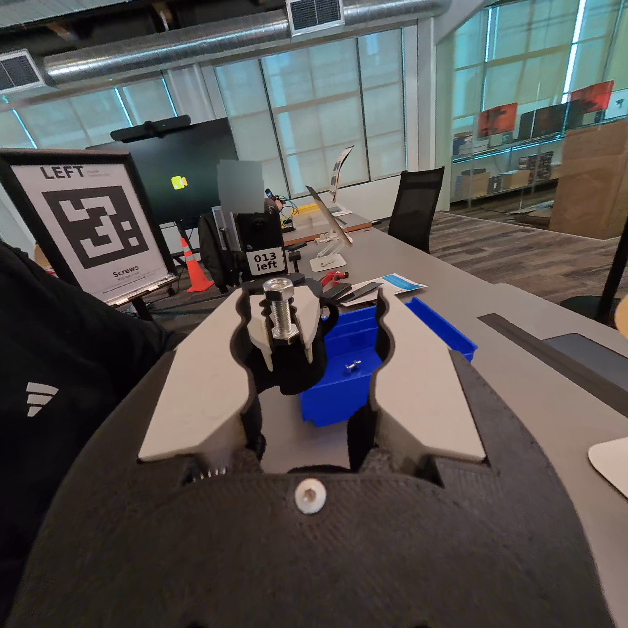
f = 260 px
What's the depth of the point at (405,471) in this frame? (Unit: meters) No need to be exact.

0.07 m

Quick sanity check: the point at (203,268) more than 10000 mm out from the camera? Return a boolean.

false

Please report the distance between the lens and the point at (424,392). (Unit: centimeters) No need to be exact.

7 cm

